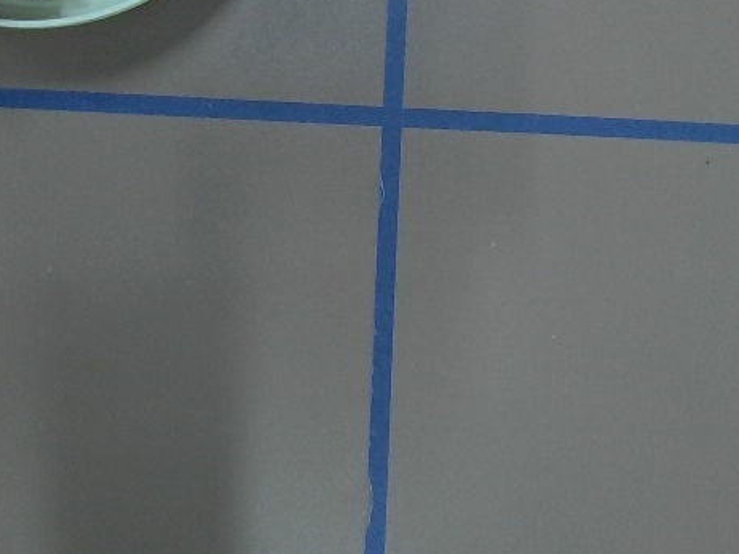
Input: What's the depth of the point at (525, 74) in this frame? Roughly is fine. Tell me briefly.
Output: 38 centimeters.
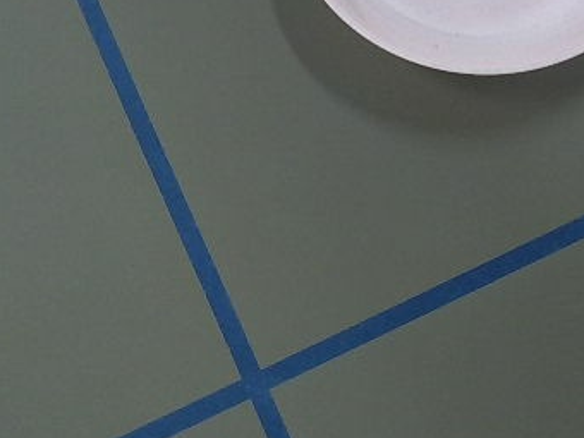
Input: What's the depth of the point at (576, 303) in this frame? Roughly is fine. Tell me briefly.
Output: 38 centimeters.
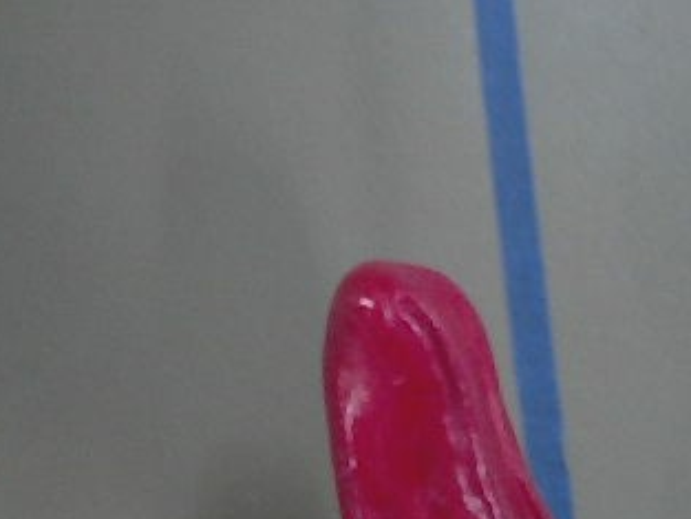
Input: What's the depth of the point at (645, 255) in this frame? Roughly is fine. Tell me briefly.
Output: 23 centimeters.
